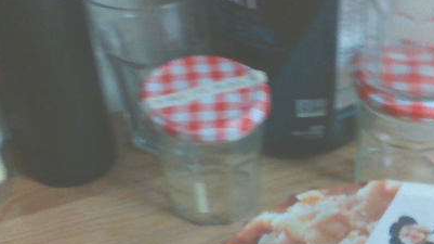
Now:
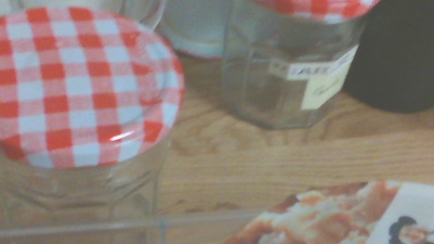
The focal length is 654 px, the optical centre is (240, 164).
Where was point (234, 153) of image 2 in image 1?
out of view
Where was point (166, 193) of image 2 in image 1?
out of view
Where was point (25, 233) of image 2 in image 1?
out of view
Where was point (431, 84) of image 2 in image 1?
[78, 161]
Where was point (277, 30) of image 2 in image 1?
out of view
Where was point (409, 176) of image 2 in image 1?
[55, 239]
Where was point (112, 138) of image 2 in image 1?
out of view
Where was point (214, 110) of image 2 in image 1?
out of view
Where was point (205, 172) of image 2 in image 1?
out of view
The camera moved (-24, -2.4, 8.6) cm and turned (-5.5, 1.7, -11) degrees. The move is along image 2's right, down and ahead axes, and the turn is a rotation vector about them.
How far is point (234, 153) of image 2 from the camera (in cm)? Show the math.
Same point in image 1: out of view, so can't triangulate
Depth ≈ 36.2 cm
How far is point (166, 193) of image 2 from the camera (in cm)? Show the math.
Same point in image 1: out of view, so can't triangulate
Depth ≈ 33.5 cm
